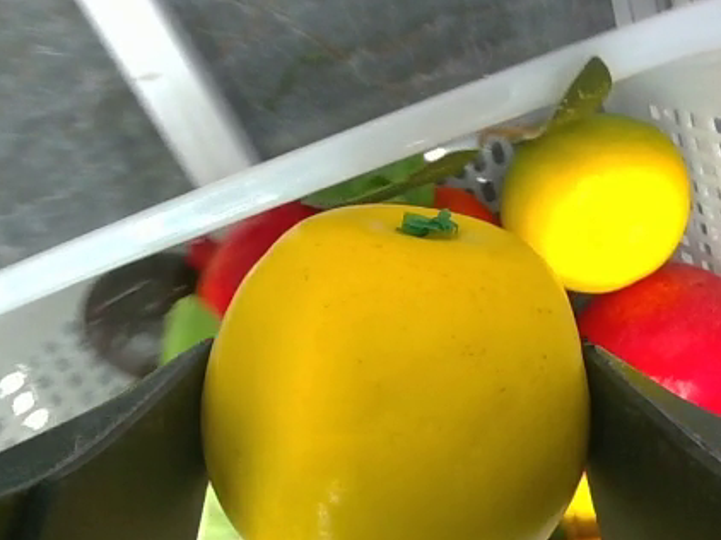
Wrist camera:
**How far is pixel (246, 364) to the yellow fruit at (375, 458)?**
My estimate is 28 millimeters.

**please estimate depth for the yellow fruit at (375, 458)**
It's about 103 millimeters away.

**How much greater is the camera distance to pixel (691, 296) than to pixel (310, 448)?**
Depth difference is 146 millimeters.

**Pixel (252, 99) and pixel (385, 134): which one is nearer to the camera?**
Pixel (385, 134), by the look of it.

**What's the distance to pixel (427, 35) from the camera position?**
Maybe 314 millimeters.

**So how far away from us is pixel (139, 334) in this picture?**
About 286 millimeters from the camera.

